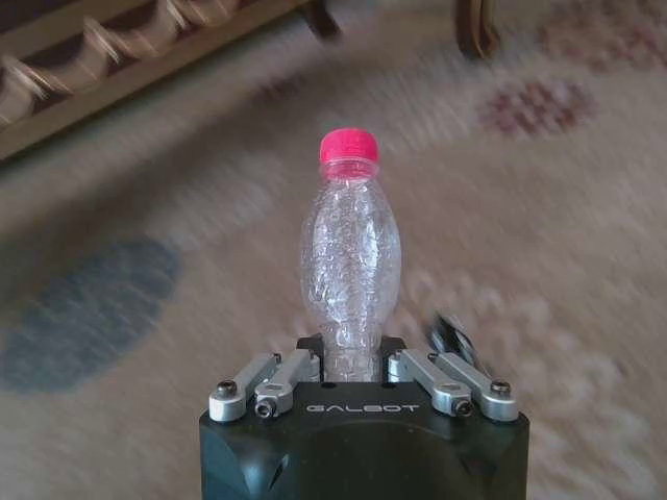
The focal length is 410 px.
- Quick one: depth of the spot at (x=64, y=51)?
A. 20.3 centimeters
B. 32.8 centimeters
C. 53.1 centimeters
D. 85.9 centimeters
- C
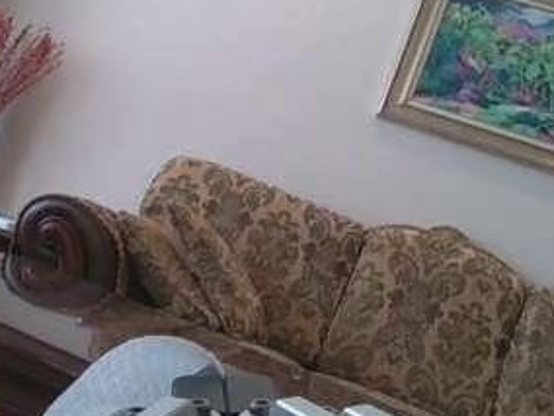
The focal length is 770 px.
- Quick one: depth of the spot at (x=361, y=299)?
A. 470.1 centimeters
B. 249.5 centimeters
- B
